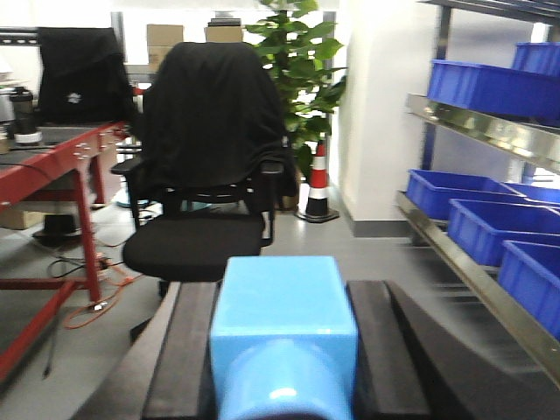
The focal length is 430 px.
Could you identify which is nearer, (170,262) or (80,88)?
(170,262)

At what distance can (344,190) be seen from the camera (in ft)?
9.250

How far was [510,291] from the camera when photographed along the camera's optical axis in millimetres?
1407

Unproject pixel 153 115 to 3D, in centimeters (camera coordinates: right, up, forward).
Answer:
(-50.5, 32.8, 175.7)

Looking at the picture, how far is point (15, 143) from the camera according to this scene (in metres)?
1.617

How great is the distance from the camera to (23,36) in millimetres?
1882

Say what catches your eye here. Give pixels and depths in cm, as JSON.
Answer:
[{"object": "light blue block", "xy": [282, 340], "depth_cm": 8.4}]

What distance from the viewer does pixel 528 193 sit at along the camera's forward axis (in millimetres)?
2218

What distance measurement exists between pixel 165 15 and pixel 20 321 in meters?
2.254

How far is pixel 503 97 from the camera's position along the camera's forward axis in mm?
1649

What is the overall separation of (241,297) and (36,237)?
2.756 metres

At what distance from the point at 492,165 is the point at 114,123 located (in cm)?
200.9

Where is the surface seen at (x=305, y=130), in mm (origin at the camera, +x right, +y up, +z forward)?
(173, 417, 2755)

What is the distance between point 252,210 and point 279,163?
0.249 metres

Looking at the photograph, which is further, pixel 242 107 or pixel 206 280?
pixel 242 107

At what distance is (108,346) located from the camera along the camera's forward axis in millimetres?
1697

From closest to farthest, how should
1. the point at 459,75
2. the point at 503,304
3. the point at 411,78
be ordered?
the point at 503,304
the point at 459,75
the point at 411,78

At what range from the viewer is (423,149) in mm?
2337
